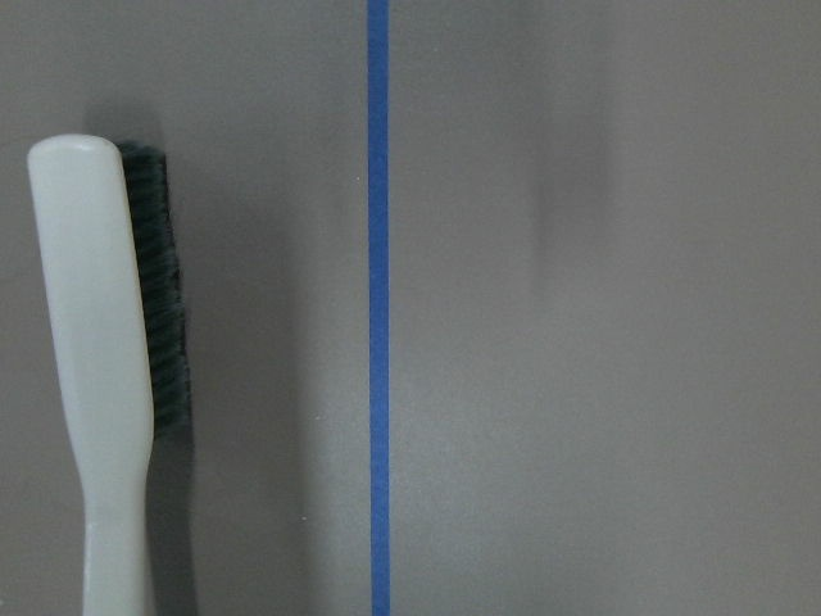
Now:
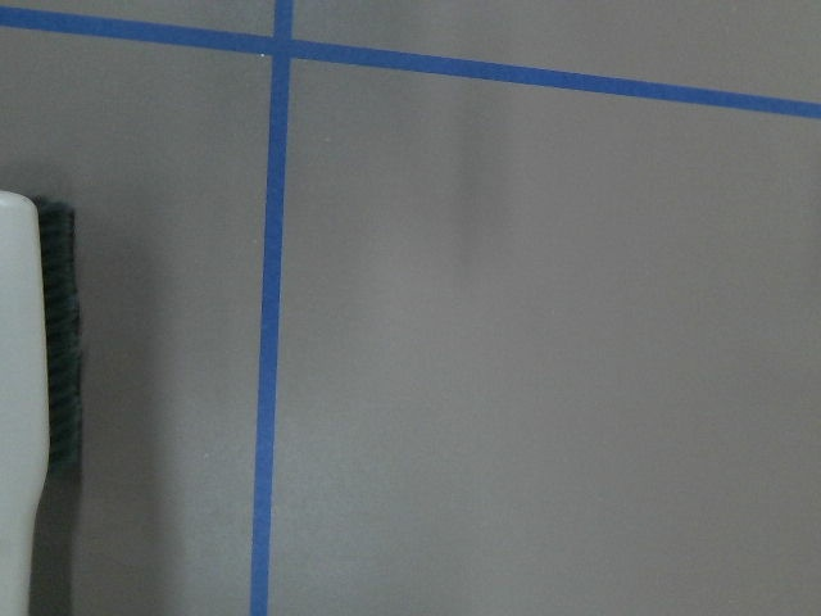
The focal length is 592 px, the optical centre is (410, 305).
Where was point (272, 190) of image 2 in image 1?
[374, 116]
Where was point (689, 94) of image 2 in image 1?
out of view
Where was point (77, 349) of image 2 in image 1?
[179, 306]
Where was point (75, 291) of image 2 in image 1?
[172, 244]
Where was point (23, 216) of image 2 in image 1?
[107, 160]
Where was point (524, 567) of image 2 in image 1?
[683, 549]
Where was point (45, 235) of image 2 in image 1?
[134, 182]
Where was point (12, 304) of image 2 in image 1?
[103, 259]
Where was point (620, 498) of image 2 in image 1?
[807, 472]
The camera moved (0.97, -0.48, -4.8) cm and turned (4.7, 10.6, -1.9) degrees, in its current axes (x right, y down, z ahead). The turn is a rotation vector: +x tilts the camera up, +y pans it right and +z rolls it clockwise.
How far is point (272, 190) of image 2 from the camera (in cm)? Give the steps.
Same point in image 1: (374, 116)
Lens distortion: small
With the camera's turn undone = (374, 116) rotated by (-4.7, -10.6, 1.9) degrees = (269, 161)
Disparity in y = 161 - 190 = -29 px
Pixels from centre = 161 - 305 = -144 px
Depth = (focal length · move down - pixels from centre · move ahead) / disparity = (592 · (-0.48) - (-144) · (-4.8)) / (-29) = (-284.16 - 691.2) / (-29) = -975.36 / (-29) = 33.6 cm
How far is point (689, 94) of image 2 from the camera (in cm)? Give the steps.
Same point in image 1: out of view, so can't triangulate
Depth ≈ 37.8 cm
